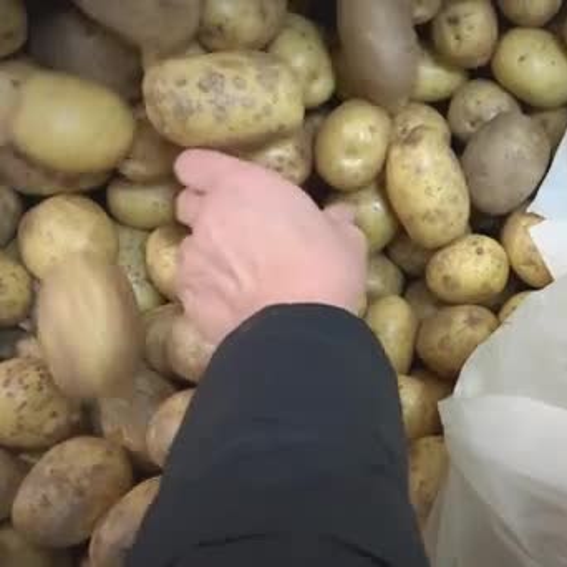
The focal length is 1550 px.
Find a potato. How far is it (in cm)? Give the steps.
Pixel: (222, 100)
Endpoints: (145, 98), (300, 100)
Size in pixels = √((300 − 145)² + (100 − 98)²) = 155 px
Real size ≈ 9.2 cm
Depth = focal length × real size / size in pixels = 1550 × 9.2 / 155 = 92.0 cm
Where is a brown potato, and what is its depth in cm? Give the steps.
Pixel: (90, 327)
Endpoints: (78, 256), (100, 397)
Size in pixels = √((100 − 78)² + (397 − 256)²) = 143 px
Real size ≈ 8.3 cm
Depth = focal length × real size / size in pixels = 1550 × 8.3 / 143 = 90.0 cm
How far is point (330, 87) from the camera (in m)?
1.02
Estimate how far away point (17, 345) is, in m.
0.96
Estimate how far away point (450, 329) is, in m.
0.98
